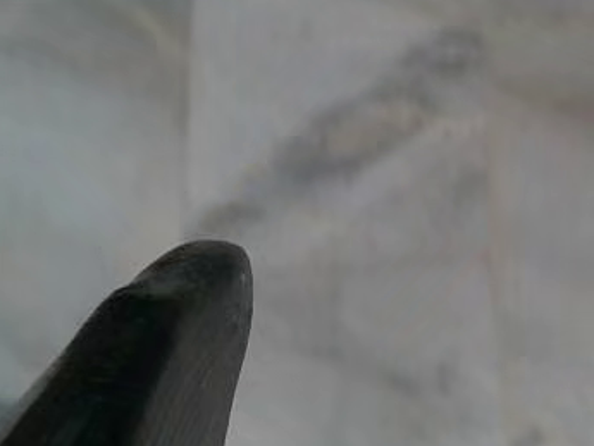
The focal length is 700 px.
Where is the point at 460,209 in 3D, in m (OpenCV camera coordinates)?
(0.166, -0.014, 0.698)

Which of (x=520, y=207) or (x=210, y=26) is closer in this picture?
(x=520, y=207)

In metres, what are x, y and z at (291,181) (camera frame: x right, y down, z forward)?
(-0.005, -0.043, 0.731)

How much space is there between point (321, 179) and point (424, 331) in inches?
7.37

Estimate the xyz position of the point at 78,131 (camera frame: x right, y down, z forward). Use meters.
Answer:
(-0.244, -0.103, 0.816)

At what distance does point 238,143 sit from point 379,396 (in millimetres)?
301

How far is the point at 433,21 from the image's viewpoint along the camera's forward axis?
0.759 metres

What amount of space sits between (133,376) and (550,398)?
0.654 m

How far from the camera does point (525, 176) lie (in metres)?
0.698

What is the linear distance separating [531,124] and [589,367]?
10.01 inches

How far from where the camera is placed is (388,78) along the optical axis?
74.3cm

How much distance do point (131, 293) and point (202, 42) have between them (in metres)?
0.761

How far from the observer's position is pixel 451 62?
2.428 feet

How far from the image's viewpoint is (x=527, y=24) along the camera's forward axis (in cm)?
75.6

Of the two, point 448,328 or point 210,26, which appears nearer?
point 448,328

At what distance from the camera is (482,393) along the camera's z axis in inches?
25.82

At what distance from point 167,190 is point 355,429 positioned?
0.315 m

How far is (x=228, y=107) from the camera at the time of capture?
76.9cm

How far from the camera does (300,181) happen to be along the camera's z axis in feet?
2.393

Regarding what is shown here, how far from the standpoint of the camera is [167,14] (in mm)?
826
